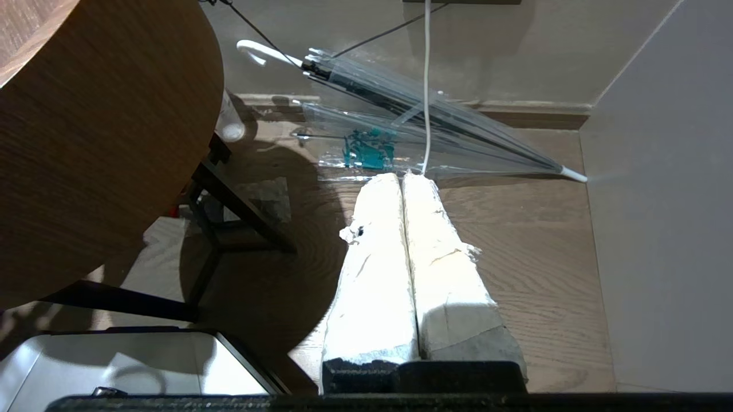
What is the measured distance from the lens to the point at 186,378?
0.432 m

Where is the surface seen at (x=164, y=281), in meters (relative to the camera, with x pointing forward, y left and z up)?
(0.733, 0.406, -0.147)

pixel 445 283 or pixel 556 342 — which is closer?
pixel 445 283

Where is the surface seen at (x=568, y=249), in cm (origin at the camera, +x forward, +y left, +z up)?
(72.1, -39.5, -8.1)

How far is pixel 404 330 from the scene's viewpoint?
0.076 meters

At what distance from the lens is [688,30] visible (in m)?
0.486

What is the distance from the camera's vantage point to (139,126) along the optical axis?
257mm

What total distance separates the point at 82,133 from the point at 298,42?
487mm

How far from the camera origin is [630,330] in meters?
0.610

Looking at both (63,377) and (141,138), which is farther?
(63,377)

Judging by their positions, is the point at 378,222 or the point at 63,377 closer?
the point at 378,222

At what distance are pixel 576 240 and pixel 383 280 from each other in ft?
2.492

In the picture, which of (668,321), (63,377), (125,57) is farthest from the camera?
(668,321)

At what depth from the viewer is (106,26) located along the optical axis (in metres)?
0.213

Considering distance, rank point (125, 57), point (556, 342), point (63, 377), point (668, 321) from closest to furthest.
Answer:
point (125, 57) < point (63, 377) < point (668, 321) < point (556, 342)

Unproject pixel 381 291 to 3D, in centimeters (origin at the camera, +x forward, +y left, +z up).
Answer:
(8.3, -0.3, -1.9)

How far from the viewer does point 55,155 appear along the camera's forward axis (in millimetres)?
214

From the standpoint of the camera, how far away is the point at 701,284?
46.2 centimetres

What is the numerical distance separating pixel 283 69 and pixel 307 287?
1.383ft

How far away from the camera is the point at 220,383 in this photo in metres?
0.429

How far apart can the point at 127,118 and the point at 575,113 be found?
2.552 ft

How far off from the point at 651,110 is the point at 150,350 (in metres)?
0.780

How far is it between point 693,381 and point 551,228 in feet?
1.055
